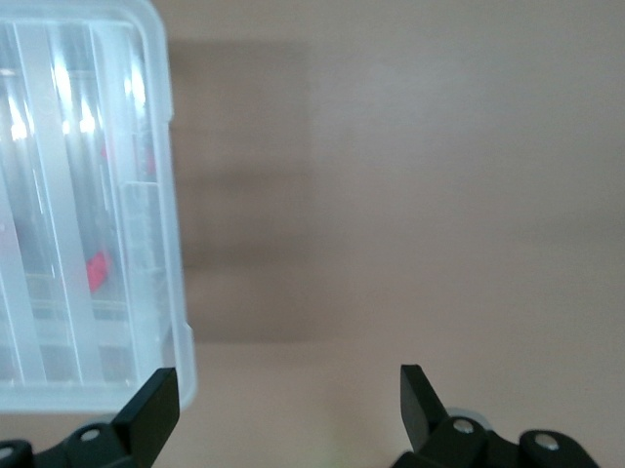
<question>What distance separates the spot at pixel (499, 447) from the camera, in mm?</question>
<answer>102mm</answer>
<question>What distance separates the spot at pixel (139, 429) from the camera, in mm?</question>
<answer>117mm</answer>
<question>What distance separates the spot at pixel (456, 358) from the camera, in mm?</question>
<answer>565mm</answer>
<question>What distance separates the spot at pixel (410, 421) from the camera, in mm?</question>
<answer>135mm</answer>
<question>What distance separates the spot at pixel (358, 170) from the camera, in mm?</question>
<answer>499mm</answer>
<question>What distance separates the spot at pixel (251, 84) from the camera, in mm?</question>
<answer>472mm</answer>
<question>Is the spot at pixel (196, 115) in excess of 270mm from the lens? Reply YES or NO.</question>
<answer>YES</answer>
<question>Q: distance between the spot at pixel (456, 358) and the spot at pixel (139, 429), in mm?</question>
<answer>536mm</answer>
